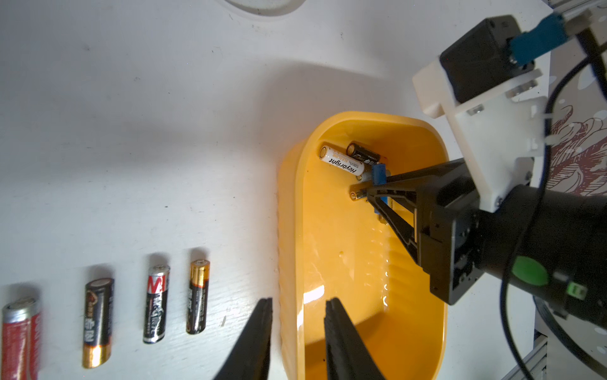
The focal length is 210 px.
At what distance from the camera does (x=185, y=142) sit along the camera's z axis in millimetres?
161

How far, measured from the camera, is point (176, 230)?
16.2 cm

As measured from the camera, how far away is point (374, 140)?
0.221 metres

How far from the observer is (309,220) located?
21.0 cm

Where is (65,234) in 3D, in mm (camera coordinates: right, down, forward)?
(-150, 29, 135)

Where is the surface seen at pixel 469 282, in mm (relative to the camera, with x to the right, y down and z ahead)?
(107, 57, 135)

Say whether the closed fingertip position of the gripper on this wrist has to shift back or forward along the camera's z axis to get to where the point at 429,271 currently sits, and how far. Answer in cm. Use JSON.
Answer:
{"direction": "forward", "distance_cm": 4.0}

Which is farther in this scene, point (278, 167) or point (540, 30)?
point (278, 167)

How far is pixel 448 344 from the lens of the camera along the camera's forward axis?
0.335 metres

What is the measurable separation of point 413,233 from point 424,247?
0.094ft

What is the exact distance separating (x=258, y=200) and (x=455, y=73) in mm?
158

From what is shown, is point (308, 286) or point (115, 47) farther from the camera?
point (308, 286)

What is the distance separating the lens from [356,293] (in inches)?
9.51

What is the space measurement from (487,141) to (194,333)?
22.7 cm

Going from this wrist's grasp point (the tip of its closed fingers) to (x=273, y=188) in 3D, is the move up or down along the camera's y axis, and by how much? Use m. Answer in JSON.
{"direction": "up", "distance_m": 0.049}

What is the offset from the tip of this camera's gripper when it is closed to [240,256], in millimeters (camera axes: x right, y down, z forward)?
(-52, 6, 89)

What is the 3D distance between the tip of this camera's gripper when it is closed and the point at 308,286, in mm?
126

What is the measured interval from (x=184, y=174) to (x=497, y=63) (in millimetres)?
199

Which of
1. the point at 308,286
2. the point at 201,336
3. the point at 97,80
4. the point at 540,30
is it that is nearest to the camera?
the point at 540,30

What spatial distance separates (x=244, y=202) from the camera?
183mm

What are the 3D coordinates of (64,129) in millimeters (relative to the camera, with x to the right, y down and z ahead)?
(-147, -33, 132)

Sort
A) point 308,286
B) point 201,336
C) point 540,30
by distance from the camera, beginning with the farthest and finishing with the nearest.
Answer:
point 308,286 → point 201,336 → point 540,30

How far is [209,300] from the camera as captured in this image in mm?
175

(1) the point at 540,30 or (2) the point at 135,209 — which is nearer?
(1) the point at 540,30

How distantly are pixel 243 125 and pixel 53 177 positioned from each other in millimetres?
123

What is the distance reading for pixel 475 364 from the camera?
37.8 cm

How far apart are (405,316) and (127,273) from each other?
27.1cm
